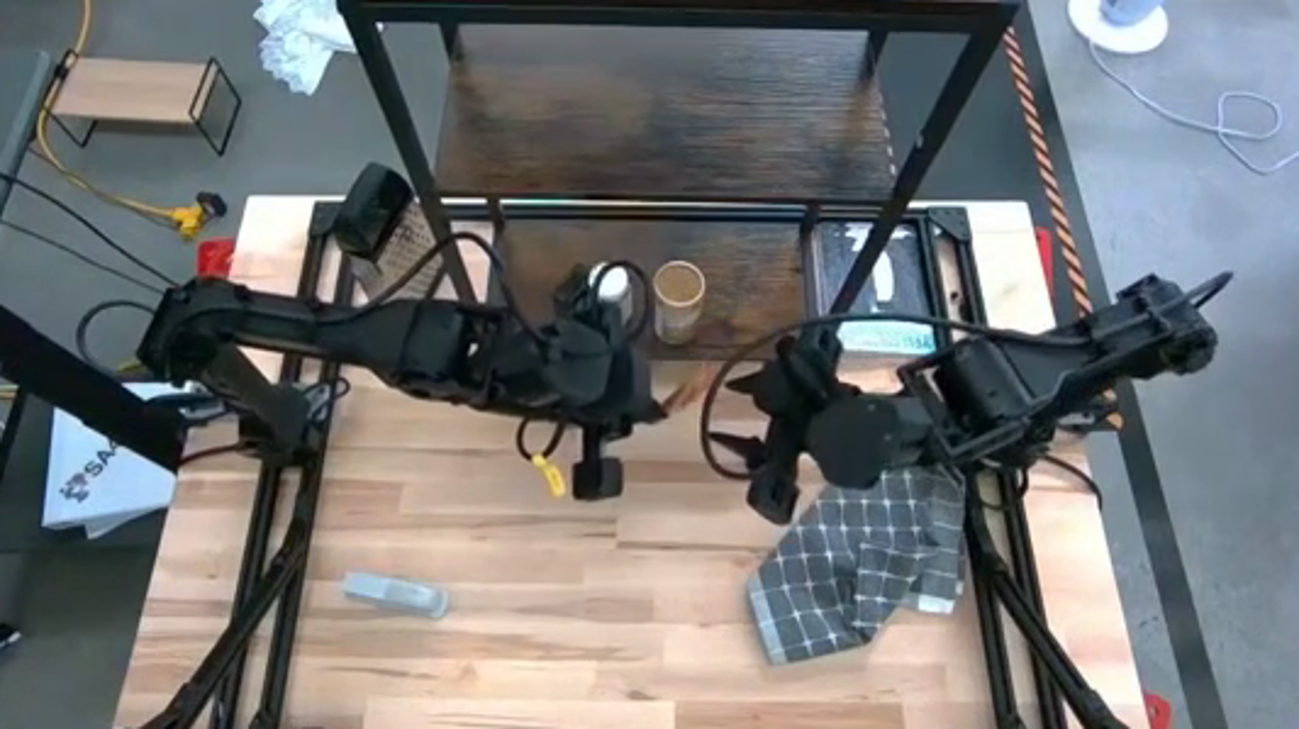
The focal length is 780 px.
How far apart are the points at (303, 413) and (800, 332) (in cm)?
60.3
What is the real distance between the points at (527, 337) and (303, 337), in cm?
18.6
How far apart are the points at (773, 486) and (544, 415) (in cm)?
20.1
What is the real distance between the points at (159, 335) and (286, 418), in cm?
25.2
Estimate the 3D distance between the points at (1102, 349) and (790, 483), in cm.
26.0
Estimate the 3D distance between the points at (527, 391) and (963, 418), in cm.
32.8
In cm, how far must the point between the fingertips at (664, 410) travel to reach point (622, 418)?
7.5
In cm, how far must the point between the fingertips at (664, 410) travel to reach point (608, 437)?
8.6
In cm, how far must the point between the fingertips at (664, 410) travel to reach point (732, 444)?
9.6
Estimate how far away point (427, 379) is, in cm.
59.4
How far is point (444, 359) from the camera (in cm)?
59.8
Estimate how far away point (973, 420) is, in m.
0.569
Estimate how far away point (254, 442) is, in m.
0.908
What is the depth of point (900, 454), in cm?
53.7
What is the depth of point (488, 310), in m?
0.623
